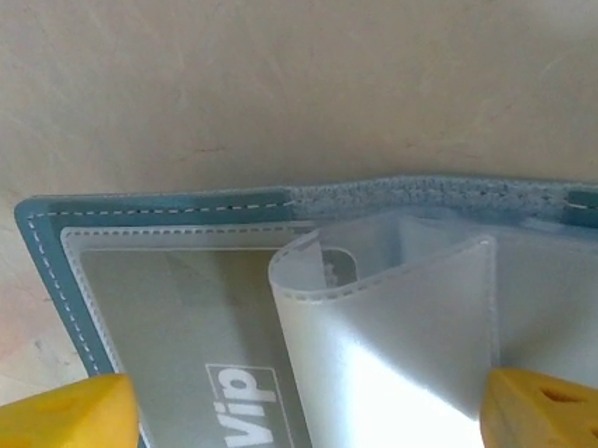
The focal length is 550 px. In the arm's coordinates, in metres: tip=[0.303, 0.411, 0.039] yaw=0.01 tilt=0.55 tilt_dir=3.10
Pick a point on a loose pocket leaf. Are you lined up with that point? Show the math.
Loose pocket leaf: pixel (404, 347)
Going straight down, the gripper lands at: (307, 402)
Error right in the image: about 0.015 m
Error up in the image: about 0.015 m
Image right, in the arm's axes = (cos(yaw), sin(yaw)) = (cos(0.01), sin(0.01)) = (1.000, 0.010)
Image up, in the arm's axes = (-sin(yaw), cos(yaw)) = (-0.010, 1.000)
Move = error right * image right + error up * image up = 0.015 * (1.000, 0.010) + 0.015 * (-0.010, 1.000) = (0.015, 0.015) m
Goal = tip + move = (0.303, 0.411) + (0.015, 0.015) = (0.318, 0.426) m
Distance to move = sqrt(0.015^2 + 0.015^2) = 0.021 m
Lined up (within 0.02 m)? 0.021 >= 0.02, so no
